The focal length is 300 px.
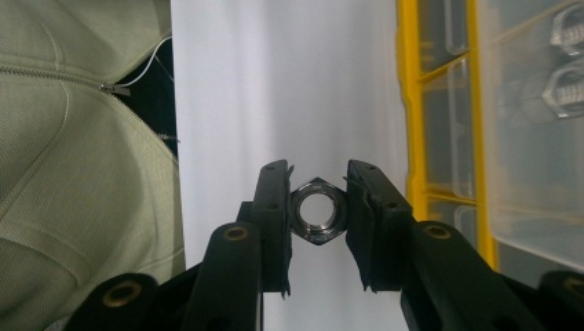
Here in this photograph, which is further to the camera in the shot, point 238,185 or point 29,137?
point 238,185

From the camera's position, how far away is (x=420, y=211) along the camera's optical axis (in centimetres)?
32.2

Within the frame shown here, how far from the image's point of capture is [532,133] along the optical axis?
19.7 centimetres

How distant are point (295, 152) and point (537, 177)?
0.689 ft

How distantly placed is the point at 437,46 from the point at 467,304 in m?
0.302

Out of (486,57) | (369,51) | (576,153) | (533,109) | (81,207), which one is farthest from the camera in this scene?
(369,51)

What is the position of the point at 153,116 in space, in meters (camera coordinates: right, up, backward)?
(-0.158, 0.056, -0.343)

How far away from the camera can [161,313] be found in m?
0.062

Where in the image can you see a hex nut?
(317, 210)

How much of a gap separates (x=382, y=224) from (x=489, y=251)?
0.668 ft

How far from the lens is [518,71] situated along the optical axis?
0.667ft

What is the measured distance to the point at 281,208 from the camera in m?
0.079

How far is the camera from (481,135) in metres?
0.229

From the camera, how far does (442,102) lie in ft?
0.942

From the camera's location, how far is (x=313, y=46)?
0.335m

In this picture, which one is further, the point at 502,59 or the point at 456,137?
the point at 456,137

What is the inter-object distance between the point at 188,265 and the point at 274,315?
0.359ft

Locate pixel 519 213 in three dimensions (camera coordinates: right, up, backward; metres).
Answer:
(0.159, -0.033, -0.207)
